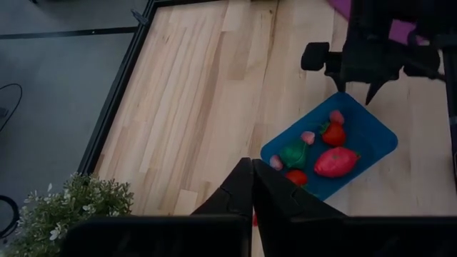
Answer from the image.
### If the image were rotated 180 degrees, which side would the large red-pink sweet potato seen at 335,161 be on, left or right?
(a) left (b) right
a

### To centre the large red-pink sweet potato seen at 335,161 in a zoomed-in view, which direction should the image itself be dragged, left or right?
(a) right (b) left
b

